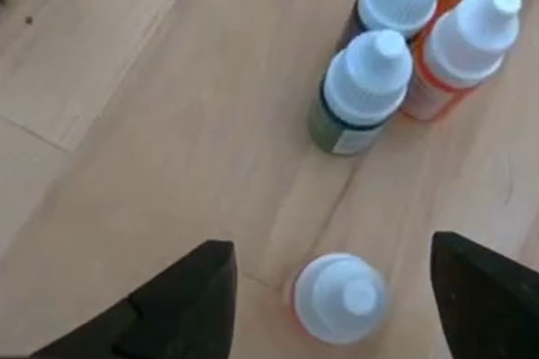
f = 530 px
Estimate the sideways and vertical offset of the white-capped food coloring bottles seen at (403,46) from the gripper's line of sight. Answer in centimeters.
Right 1.2 centimetres / up 4.1 centimetres
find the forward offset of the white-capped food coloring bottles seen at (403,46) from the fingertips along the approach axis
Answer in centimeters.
About 0.7 centimetres
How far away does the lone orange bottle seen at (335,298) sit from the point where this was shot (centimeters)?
About 9.4 centimetres
